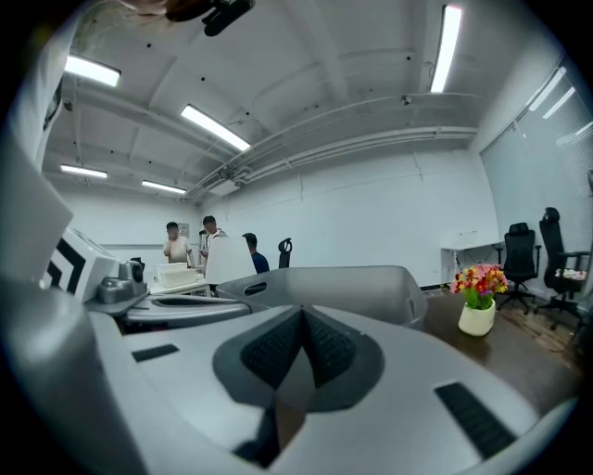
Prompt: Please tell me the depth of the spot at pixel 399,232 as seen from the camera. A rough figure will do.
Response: Roughly 7 ft.

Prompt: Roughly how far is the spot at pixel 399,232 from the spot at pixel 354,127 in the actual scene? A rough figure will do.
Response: They're about 7 ft apart.

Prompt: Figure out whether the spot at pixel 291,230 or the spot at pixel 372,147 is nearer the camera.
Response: That's the spot at pixel 372,147.

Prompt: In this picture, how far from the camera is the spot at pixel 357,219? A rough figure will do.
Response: Somewhere near 8 ft.

